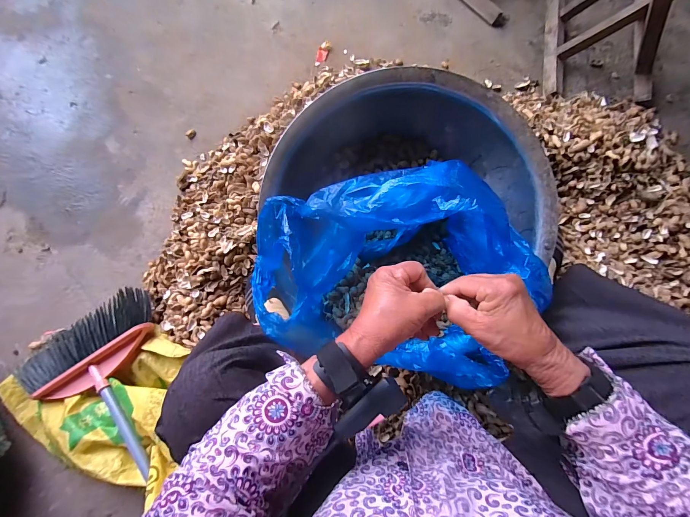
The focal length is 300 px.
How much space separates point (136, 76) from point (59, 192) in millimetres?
356

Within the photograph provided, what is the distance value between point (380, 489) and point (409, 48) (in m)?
0.875

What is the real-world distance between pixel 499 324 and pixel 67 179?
3.299 feet

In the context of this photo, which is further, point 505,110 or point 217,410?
point 505,110

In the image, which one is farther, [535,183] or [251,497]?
[535,183]

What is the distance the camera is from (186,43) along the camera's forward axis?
75.7 centimetres

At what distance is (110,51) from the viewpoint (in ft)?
2.498

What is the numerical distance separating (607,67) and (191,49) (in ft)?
3.333

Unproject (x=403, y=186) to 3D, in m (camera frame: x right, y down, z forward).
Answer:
(0.071, -0.088, 0.368)

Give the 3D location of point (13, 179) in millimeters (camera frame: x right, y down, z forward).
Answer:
(-844, -202, 761)

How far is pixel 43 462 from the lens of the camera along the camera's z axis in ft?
2.484

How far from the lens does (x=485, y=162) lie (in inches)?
21.20

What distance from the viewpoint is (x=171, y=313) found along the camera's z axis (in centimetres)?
66.0

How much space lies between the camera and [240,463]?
0.768 ft

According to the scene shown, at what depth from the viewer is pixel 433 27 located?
74.6 centimetres

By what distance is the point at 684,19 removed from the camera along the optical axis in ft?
2.345

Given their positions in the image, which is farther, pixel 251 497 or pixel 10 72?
pixel 10 72

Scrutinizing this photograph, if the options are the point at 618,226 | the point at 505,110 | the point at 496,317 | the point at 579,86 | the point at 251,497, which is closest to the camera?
the point at 251,497

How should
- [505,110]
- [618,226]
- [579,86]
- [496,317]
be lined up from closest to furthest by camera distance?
1. [496,317]
2. [505,110]
3. [618,226]
4. [579,86]

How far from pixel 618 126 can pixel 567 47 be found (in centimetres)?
22.8

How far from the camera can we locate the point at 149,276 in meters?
0.716

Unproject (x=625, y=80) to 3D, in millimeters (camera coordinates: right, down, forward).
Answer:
(650, -414, 693)

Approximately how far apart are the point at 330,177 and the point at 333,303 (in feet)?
0.749
